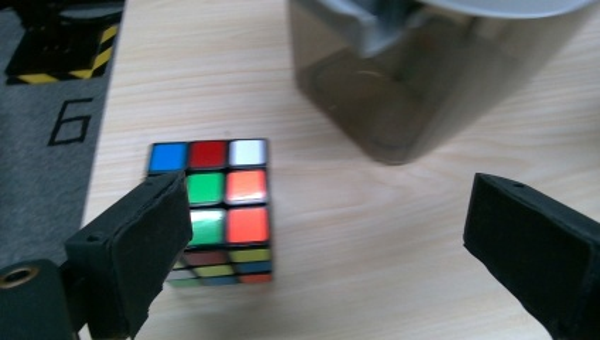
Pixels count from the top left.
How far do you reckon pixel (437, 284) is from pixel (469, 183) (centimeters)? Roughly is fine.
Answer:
8 centimetres
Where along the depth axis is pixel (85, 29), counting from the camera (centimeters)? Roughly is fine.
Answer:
134 centimetres
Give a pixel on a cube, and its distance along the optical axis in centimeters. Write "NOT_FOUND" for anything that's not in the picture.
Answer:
(218, 208), 13 centimetres
